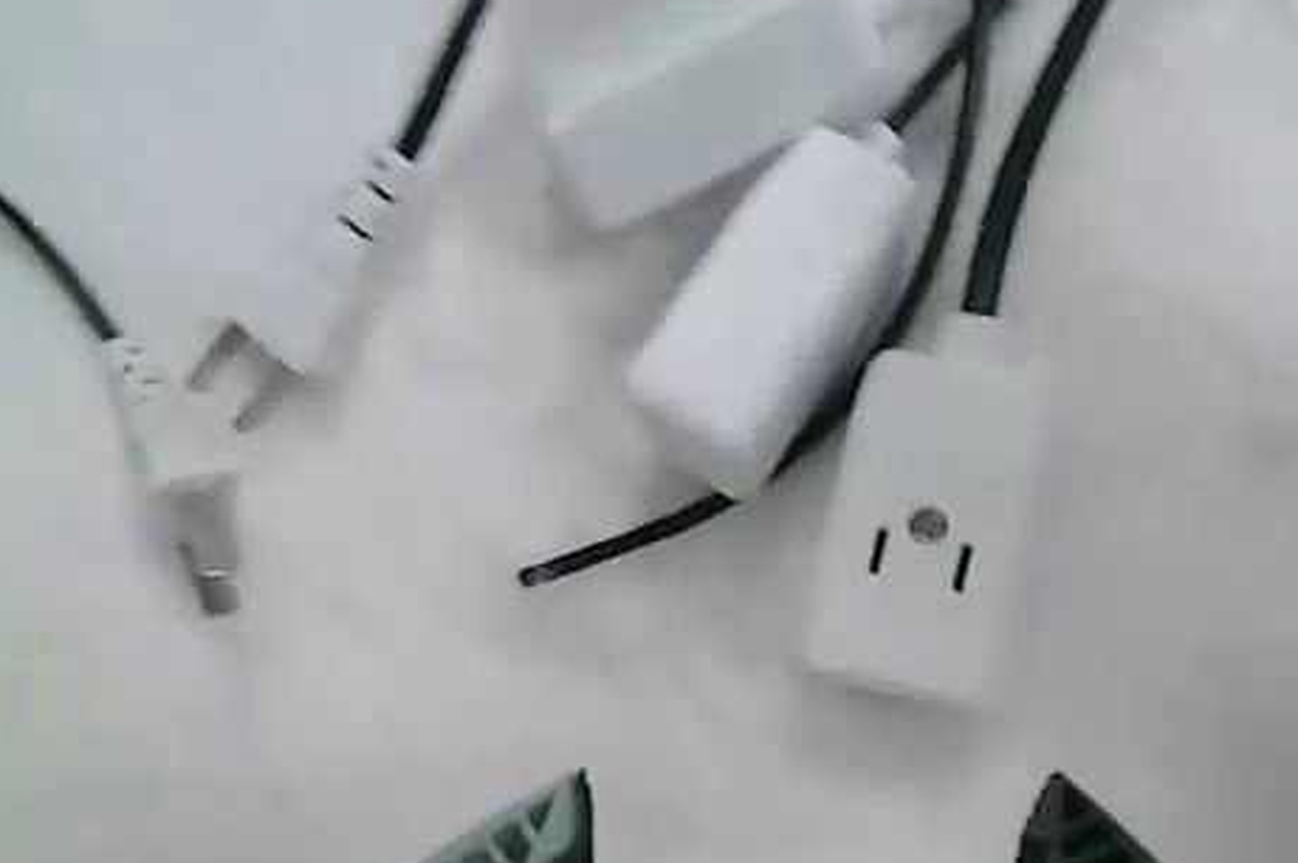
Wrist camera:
Query: Estimate the actual length of the plug at pixel (921, 557). Use mm. Return JSON.
Result: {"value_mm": 56}
Query: The plug at pixel (921, 557): how wide (mm)? Return JSON.
Result: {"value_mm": 26}
Query: please estimate depth for the plug at pixel (921, 557)
Use mm. Return JSON.
Result: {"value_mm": 179}
